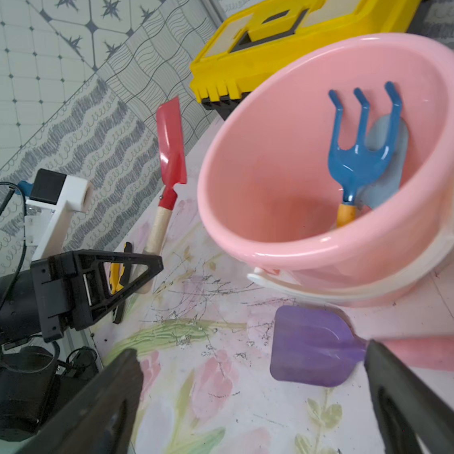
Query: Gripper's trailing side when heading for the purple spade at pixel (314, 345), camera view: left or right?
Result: left
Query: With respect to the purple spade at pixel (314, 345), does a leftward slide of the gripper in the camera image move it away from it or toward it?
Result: away from it
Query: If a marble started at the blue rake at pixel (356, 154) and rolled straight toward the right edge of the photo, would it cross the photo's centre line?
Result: no
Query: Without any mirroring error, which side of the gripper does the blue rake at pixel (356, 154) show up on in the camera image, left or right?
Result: right
